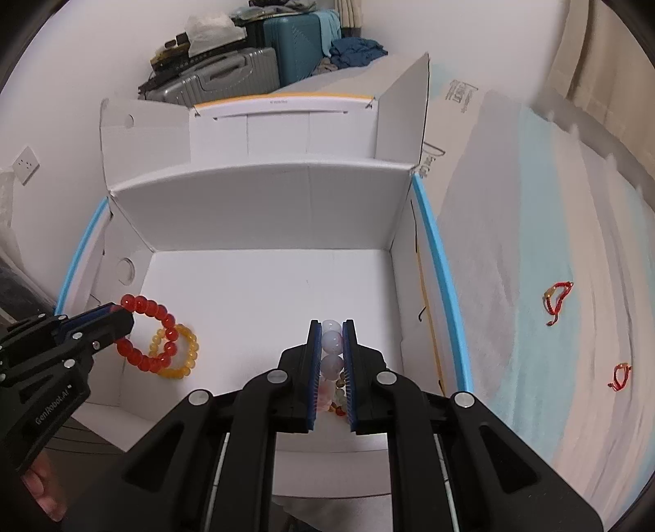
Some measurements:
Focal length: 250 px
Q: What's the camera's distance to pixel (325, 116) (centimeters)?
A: I'd estimate 38.0 cm.
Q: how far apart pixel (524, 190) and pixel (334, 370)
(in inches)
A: Looks like 20.9 in.
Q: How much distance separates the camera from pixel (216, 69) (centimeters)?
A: That's 50.8 cm.
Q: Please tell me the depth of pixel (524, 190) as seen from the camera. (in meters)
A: Around 0.402 m.
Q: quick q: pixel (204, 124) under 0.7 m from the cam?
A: Yes.
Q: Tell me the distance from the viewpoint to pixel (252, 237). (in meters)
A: About 0.284 m from the camera.
